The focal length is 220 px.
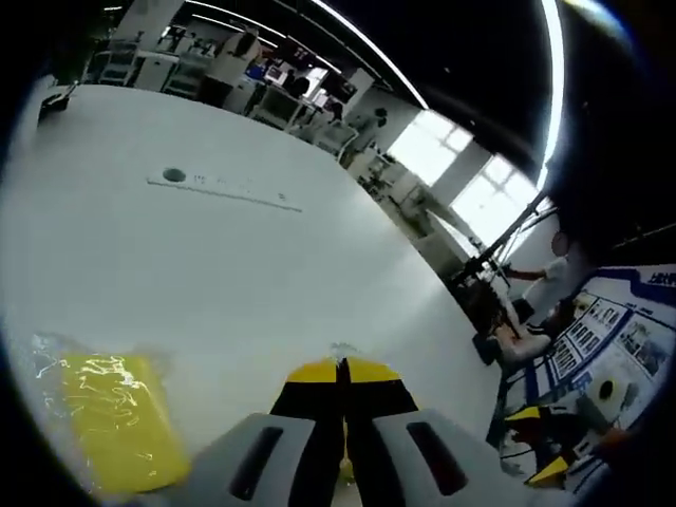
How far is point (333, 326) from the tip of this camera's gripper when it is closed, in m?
0.14

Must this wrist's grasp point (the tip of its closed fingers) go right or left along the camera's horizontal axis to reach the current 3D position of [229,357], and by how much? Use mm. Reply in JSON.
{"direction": "left", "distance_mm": 93}

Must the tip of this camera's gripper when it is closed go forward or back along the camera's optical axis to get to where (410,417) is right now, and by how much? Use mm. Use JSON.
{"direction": "back", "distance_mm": 73}

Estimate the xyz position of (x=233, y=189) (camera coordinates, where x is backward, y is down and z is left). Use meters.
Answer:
(-0.335, -0.108, 0.182)

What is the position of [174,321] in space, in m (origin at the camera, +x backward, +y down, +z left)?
(-0.146, 0.058, 0.144)

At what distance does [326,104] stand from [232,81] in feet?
5.49

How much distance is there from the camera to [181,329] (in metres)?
0.15

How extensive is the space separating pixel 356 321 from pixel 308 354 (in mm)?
99

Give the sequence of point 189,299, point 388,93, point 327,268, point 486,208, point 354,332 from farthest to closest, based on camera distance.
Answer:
1. point 388,93
2. point 486,208
3. point 327,268
4. point 354,332
5. point 189,299

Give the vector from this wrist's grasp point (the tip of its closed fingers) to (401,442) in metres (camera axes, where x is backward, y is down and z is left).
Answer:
(0.081, 0.002, -0.019)

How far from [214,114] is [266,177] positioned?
422 millimetres

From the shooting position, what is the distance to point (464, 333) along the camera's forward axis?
1.619ft

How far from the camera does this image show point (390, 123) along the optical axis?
5145 millimetres

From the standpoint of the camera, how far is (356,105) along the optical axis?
18.741 ft

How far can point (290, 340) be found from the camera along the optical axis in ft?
0.70

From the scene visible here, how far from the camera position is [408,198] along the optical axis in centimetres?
476.0

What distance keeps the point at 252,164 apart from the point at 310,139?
2.60 meters

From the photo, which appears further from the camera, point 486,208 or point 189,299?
point 486,208

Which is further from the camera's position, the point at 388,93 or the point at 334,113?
the point at 388,93

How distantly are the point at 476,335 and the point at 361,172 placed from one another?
402.9 centimetres

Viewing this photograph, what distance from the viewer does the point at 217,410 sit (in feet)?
0.39

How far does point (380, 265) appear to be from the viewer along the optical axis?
46.6 centimetres

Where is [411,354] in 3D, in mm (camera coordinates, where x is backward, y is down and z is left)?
(-312, 157, -108)

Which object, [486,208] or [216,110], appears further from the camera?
[486,208]

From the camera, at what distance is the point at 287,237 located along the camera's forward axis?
1.106 feet

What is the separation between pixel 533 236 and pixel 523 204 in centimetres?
70.3

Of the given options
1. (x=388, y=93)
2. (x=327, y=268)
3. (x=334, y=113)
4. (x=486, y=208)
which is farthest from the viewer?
(x=388, y=93)
